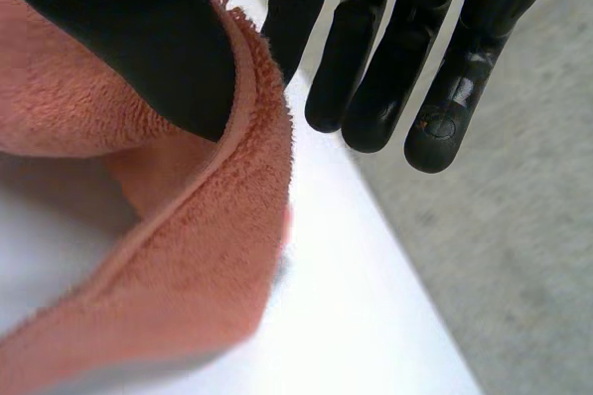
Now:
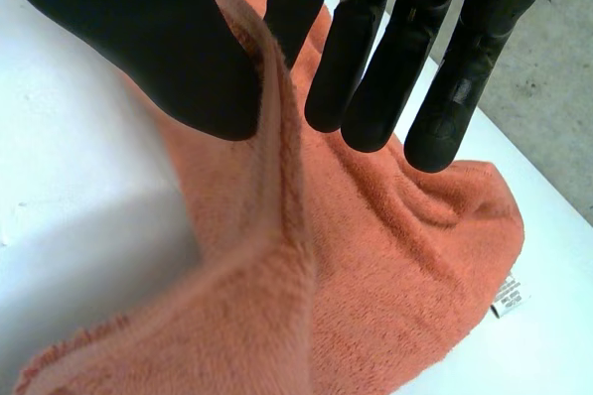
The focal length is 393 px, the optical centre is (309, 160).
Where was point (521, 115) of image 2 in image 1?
[418, 239]
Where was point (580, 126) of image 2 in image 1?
[459, 260]
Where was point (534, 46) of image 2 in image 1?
[436, 186]
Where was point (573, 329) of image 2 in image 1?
out of view
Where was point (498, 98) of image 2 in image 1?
[403, 220]
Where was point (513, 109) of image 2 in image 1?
[412, 232]
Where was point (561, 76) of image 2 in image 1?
[451, 216]
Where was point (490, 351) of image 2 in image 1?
out of view
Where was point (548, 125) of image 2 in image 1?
[436, 252]
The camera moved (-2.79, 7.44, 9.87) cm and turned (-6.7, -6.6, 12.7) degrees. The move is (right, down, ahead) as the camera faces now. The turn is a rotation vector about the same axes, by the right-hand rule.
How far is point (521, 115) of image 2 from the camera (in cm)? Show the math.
Match in image 1: (418, 239)
Lens distortion: small
Corrected for the turn = (418, 239) rotated by (6.7, 6.6, -12.7) degrees = (477, 163)
Shift in y = 163 - 115 = 48 px
Pixels from centre = 163 - 160 = 3 px
Depth = (focal length * move down - pixels from centre * move ahead) / shift = (393 * 7.44 - 3 * 9.87) / 48 = (2923.92 - 29.61) / 48 = 2894.31 / 48 = 60.3 cm
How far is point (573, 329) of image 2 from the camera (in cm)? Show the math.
Match in image 1: out of view, so can't triangulate
Depth ≈ 34.6 cm
